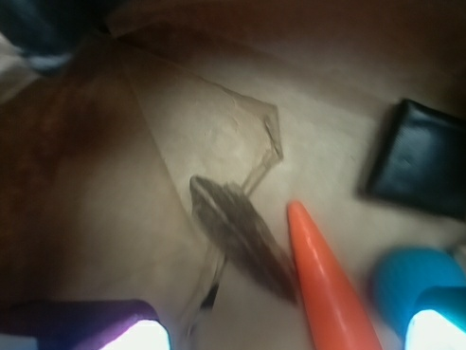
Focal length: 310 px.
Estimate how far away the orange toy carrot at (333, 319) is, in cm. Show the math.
Actual size ≈ 2.8 cm
Opposite edges: (308, 328), (366, 309)
Size in the image = √((366 - 308)² + (328 - 309)²) = 61 px
Depth = focal length × actual size / size in the image = 310 × 2.8 / 61 = 14.2 cm
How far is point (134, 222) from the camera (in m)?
0.15
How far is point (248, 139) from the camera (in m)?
0.15
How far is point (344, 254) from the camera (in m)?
0.15
